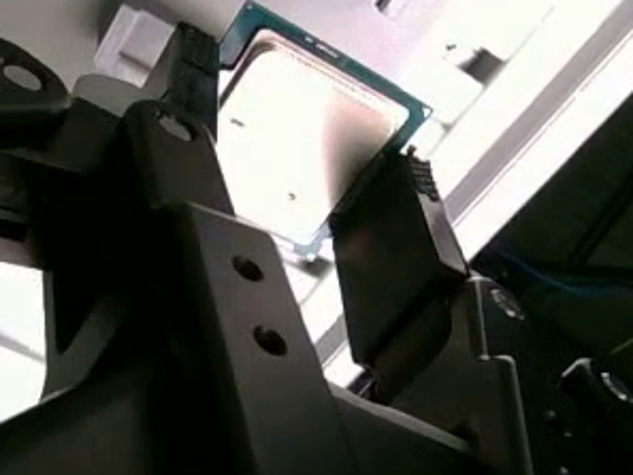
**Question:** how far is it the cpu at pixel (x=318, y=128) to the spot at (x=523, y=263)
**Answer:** 117.5 centimeters.

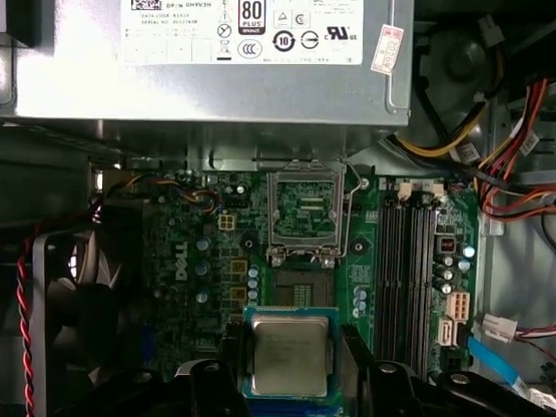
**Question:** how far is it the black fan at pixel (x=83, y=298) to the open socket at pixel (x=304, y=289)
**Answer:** 14.4 centimeters.

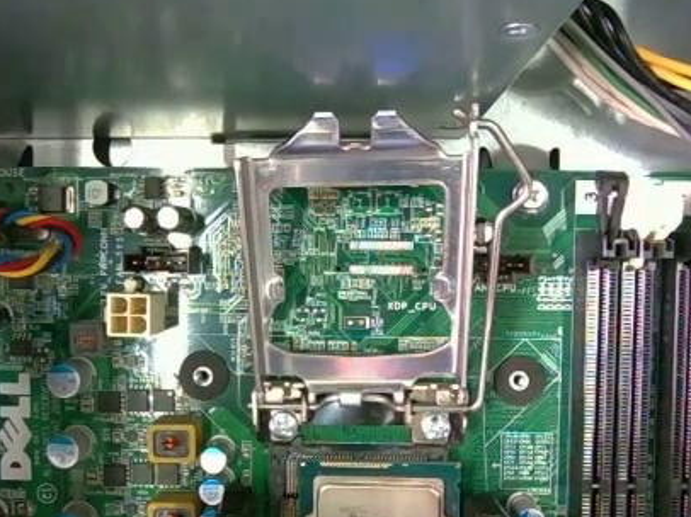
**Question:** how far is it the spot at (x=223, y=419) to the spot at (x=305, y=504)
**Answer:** 2.8 centimeters.

